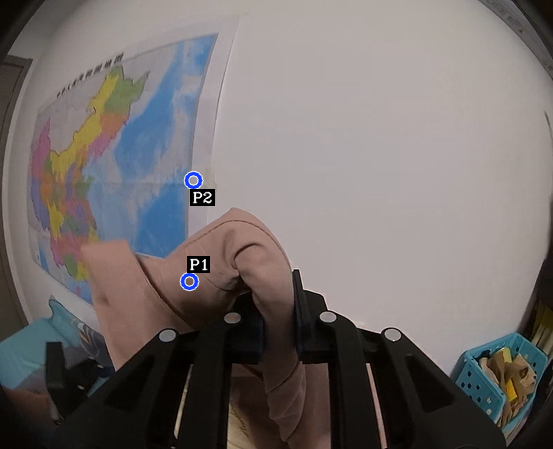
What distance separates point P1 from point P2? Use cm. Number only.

27

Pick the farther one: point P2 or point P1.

point P2

